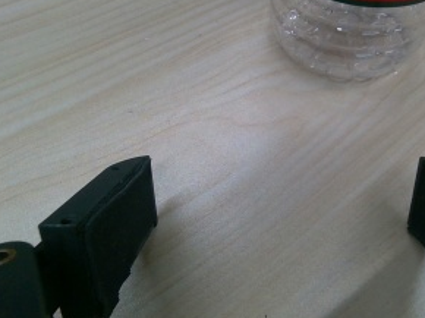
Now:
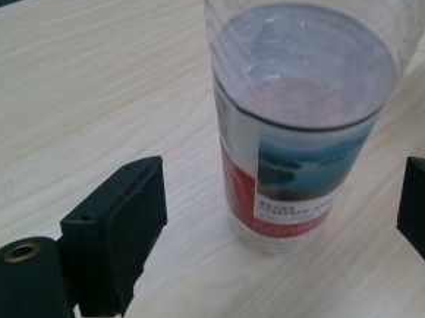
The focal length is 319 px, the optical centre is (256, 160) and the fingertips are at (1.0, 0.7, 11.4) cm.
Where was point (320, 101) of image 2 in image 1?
out of view
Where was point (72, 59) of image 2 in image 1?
out of view
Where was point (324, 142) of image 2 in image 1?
out of view
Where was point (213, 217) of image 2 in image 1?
[249, 42]
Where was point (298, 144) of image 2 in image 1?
out of view
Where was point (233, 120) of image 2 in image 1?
out of view
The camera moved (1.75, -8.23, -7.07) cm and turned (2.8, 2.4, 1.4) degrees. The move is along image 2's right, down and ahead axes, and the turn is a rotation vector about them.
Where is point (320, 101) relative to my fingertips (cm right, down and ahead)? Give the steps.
Same point in image 1: out of view, so can't triangulate
Depth ≈ 9.8 cm
Right of the camera = (x - centre x) * depth / focal length = (320 - 256) * 9.8 / 319 = 2.0 cm
Down from the camera = (y - centre y) * depth / focal length = (101 - 160) * 9.8 / 319 = -1.8 cm
From the fingertips = (right, down, depth) - fingertips = (2.0, -1.8, 9.8) - (1.0, 0.7, 11.4) = (1.0, -2.5, -1.6) cm
Would the fingertips close on that exact spot? no
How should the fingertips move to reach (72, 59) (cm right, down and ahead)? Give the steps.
Same point in image 1: out of view, so can't triangulate
Depth ≈ 28.5 cm
Right of the camera ≈ -16.6 cm
Down from the camera ≈ -9.1 cm
From the fingertips = (right, down, depth) - fingertips = (-16.6, -9.1, 28.5) - (1.0, 0.7, 11.4) = (-17.6, -9.8, 17.1) cm
Would the fingertips close on that exact spot? no
